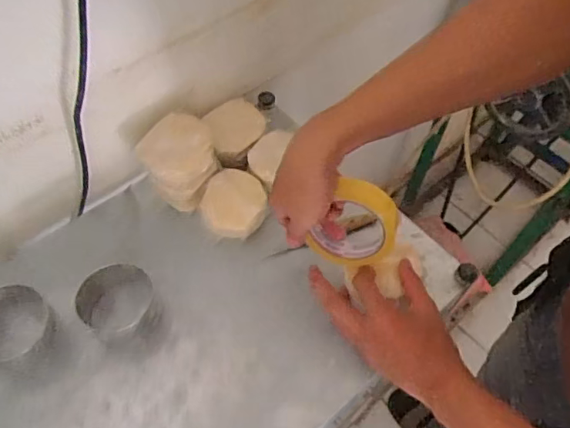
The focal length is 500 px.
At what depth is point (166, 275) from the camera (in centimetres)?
57.4

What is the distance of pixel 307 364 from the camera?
0.540 metres

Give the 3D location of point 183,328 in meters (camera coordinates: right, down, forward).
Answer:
(-0.110, 0.124, 0.542)

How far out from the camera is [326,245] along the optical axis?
53.7cm

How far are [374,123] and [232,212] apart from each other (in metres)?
0.247

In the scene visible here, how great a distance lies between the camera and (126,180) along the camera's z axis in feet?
2.128

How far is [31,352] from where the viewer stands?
0.516 meters

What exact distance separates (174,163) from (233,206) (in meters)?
0.084

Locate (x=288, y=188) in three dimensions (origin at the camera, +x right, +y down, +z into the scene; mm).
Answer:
(3, -24, 472)

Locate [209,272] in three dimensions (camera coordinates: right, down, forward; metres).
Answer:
(-0.088, 0.069, 0.589)

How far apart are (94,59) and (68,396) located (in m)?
0.346

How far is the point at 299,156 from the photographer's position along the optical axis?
0.439 m

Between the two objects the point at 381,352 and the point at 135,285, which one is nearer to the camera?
the point at 381,352

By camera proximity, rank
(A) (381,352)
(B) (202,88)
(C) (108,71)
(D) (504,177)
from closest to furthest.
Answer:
(A) (381,352), (C) (108,71), (B) (202,88), (D) (504,177)

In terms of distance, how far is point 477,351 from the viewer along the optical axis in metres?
1.293

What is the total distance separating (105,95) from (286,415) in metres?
0.390

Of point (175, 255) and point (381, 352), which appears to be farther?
point (175, 255)

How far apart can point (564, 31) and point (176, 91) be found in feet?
1.433

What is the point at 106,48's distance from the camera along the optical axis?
20.70 inches

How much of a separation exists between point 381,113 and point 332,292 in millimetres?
201

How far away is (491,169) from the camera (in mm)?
1478

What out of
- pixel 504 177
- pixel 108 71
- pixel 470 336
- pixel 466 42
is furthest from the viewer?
pixel 504 177
